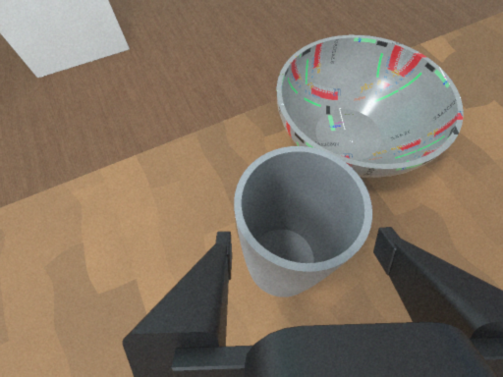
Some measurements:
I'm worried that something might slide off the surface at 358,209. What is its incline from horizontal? 90°
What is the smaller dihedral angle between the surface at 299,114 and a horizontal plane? 43°
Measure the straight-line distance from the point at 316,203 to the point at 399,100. 199mm
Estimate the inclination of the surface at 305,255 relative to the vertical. 90°
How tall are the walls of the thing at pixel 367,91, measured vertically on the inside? 63mm
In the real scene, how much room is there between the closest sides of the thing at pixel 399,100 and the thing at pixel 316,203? 45mm
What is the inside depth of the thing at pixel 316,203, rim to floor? 126mm
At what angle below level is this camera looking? 62°
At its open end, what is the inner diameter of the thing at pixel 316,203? 66mm
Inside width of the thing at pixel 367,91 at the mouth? 166mm
